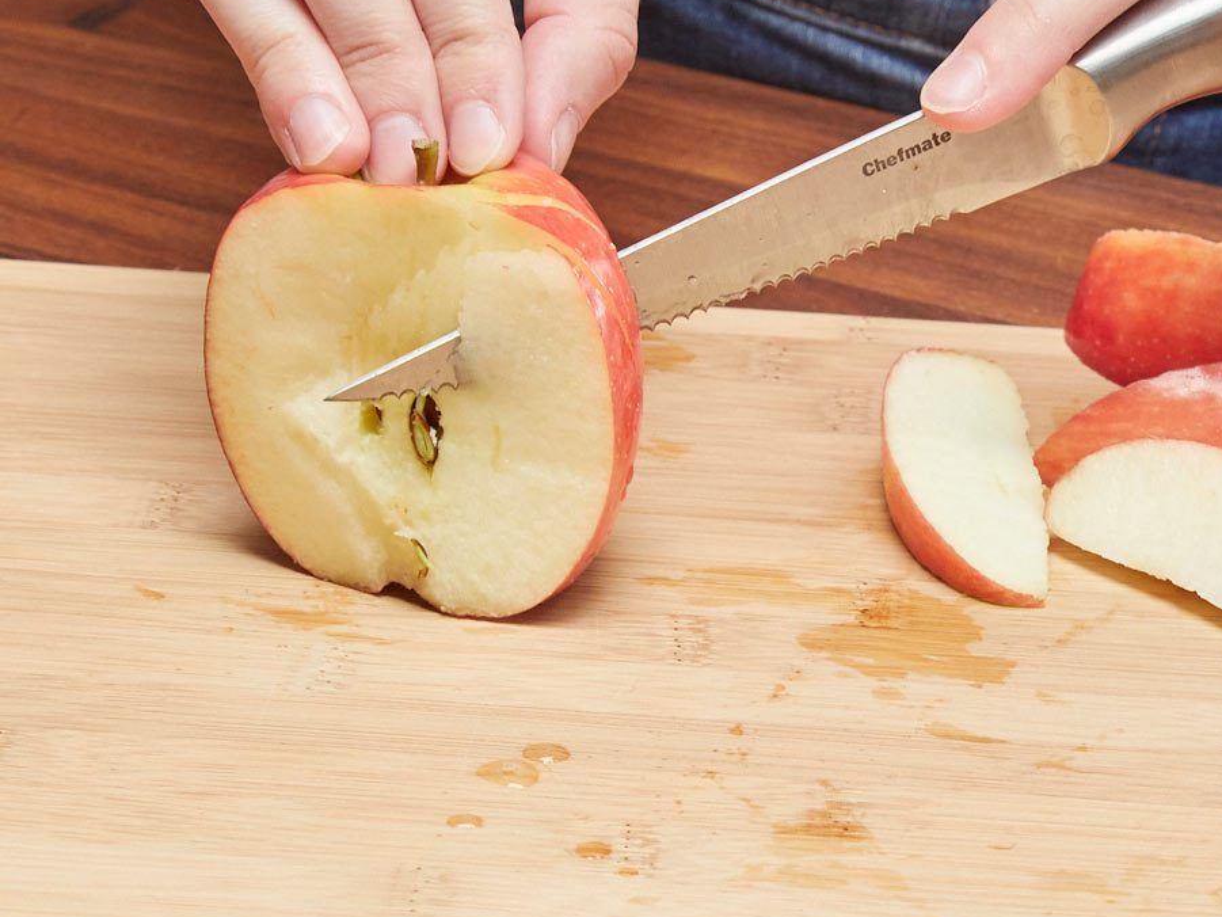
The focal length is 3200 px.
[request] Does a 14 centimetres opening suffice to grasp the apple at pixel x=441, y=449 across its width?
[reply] Yes.
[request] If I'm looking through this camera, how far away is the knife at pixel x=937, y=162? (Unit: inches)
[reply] I'd say 23.0 inches.
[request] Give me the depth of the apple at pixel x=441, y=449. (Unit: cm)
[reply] 56.7 centimetres or so.
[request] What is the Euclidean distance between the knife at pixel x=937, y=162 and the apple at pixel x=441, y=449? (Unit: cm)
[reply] ~10.4 centimetres
